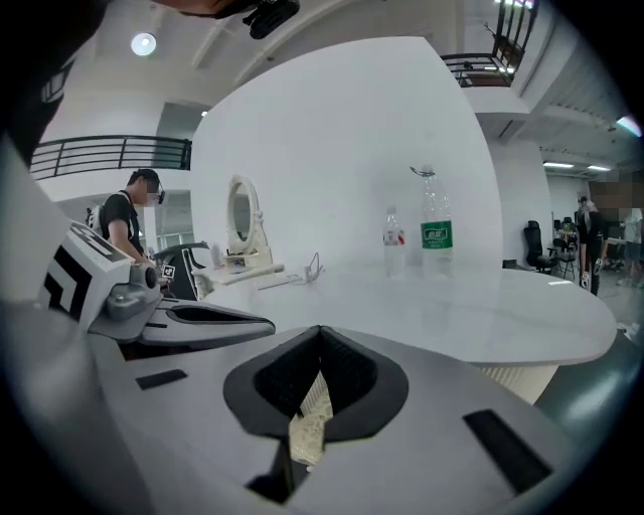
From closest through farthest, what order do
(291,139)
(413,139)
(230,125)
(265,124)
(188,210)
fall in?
(413,139)
(291,139)
(265,124)
(230,125)
(188,210)

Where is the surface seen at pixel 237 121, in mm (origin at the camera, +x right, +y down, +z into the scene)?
(-881, -1419, 1192)

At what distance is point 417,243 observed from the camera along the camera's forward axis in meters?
0.562

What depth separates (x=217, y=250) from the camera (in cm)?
178.2

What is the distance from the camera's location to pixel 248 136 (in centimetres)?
111.0

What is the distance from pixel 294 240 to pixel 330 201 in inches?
14.02

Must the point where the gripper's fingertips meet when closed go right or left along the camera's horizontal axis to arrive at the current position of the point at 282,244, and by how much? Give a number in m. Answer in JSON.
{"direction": "left", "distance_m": 0.261}

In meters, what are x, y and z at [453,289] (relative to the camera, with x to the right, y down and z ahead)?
(0.314, 0.085, 0.284)

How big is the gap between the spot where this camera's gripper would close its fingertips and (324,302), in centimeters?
26.4

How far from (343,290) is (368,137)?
2.244 feet

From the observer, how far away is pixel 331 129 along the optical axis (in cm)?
67.8

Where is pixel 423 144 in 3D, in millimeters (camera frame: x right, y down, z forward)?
(417, -442, 464)

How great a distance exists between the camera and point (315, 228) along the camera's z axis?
2.811 feet

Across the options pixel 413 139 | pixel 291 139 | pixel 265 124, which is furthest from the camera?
pixel 265 124

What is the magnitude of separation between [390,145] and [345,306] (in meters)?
0.674

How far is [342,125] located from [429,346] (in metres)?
0.923

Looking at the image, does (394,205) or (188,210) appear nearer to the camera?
(394,205)

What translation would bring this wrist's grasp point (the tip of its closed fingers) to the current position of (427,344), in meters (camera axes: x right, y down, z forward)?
(0.153, 0.071, 0.056)

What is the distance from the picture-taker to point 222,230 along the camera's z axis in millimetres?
1597

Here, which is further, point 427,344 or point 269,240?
point 269,240

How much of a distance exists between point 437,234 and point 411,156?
1.292 feet

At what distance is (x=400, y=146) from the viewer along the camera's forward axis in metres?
0.517

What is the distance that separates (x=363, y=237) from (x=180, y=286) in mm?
1831

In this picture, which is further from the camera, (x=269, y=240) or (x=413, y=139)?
(x=269, y=240)

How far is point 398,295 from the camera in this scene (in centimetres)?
32.4

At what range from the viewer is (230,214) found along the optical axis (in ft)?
4.591

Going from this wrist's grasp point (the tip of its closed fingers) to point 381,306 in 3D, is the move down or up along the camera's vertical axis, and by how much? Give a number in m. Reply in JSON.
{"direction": "down", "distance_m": 0.058}
